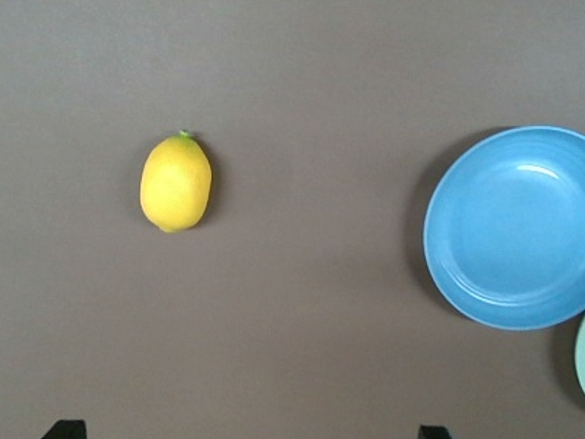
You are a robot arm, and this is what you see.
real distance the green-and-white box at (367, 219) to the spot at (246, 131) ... Not in view
small oval yellow lemon position in the image ... (175, 181)
the spot at (83, 404) range from camera ... 598 mm
